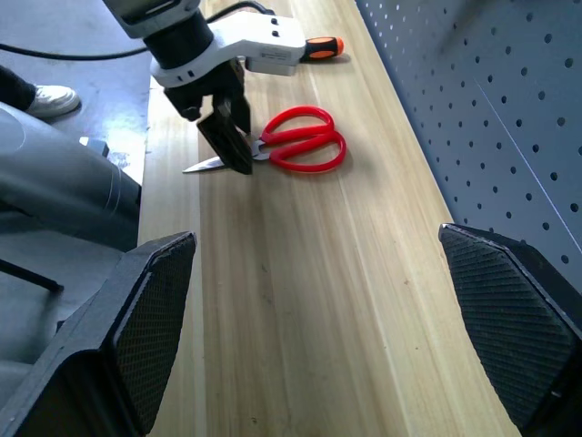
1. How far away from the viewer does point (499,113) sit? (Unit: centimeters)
27.7 centimeters
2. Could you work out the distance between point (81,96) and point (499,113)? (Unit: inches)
57.6 inches
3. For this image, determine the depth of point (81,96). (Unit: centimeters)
133.3 centimeters
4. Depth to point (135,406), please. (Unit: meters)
0.065 meters
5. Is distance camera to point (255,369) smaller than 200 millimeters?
no
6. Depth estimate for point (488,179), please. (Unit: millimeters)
300 millimeters
